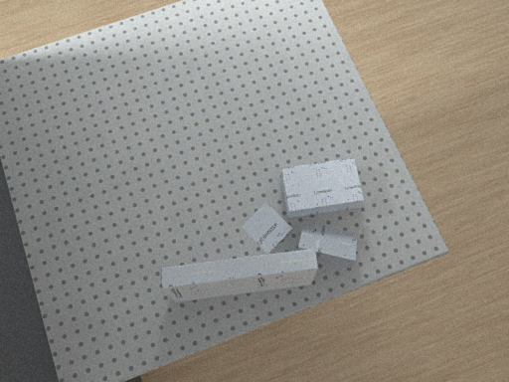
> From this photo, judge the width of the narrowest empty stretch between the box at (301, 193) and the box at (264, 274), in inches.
3.7 inches
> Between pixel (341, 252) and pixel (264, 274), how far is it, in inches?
6.7 inches
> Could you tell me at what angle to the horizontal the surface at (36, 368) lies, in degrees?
90 degrees
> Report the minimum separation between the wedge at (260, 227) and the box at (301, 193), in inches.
0.5 inches
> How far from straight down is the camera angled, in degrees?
19 degrees
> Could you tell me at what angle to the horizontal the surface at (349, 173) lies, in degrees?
0 degrees
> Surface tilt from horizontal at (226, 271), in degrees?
0 degrees
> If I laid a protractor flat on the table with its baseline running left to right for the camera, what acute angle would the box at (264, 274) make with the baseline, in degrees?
7 degrees
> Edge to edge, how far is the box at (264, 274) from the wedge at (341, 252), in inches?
0.7 inches
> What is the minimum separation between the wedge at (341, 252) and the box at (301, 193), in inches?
0.4 inches
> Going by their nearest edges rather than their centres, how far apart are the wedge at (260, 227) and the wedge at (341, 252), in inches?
0.7 inches
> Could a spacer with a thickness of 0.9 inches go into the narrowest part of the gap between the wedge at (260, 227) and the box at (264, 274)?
yes
